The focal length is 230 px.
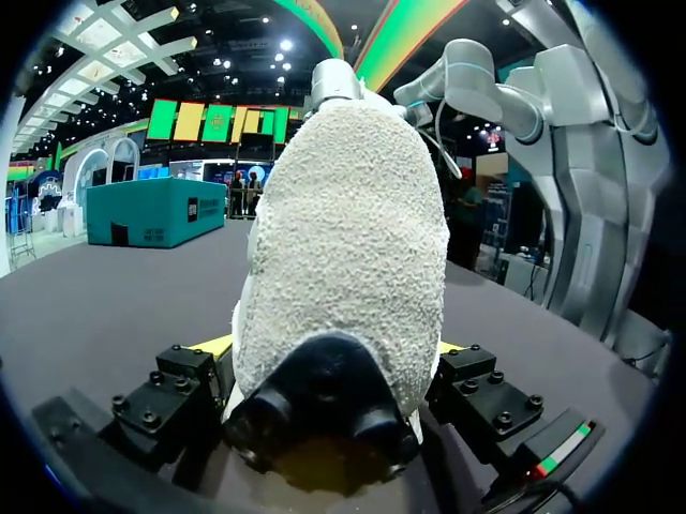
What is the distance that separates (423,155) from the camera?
6.3cm

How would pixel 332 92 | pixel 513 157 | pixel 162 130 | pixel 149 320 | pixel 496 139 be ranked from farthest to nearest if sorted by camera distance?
pixel 162 130 → pixel 496 139 → pixel 513 157 → pixel 332 92 → pixel 149 320

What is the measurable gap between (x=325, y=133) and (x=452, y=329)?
20.1 cm

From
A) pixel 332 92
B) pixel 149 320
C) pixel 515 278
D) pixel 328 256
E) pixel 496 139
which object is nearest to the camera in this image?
pixel 328 256

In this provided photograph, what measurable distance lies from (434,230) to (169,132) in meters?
6.200

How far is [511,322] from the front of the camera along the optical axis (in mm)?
197

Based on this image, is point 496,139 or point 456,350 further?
point 496,139

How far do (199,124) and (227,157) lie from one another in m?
1.202

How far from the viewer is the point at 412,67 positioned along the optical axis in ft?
12.009

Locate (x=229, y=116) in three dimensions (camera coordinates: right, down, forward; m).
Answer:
(-2.574, -3.422, 4.335)

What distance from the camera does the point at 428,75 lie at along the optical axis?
44.6 centimetres

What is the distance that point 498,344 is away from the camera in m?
0.156

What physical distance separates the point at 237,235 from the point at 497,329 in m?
0.582

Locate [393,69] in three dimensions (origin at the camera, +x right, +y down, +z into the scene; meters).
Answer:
(1.367, -4.378, 3.826)

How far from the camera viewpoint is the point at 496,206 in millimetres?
1920

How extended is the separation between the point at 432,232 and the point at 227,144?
5.904m

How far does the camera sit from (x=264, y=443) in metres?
0.040

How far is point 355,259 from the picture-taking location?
0.057 meters

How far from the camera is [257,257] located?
0.061 meters

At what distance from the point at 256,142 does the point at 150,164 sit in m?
3.944

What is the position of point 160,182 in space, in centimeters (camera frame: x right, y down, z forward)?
(-33.1, -13.9, 31.8)

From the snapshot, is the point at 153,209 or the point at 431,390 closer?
the point at 431,390
